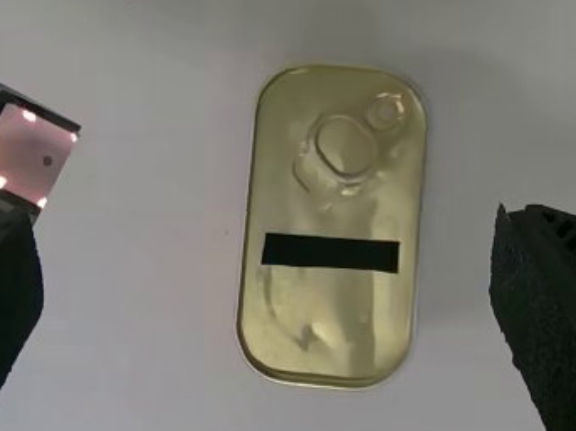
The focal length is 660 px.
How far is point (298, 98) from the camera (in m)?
0.264
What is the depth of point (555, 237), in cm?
10.1
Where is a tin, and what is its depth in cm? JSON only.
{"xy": [333, 312], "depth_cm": 25.8}
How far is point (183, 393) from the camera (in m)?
0.262
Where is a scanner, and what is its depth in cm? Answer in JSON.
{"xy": [20, 151], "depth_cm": 26.6}
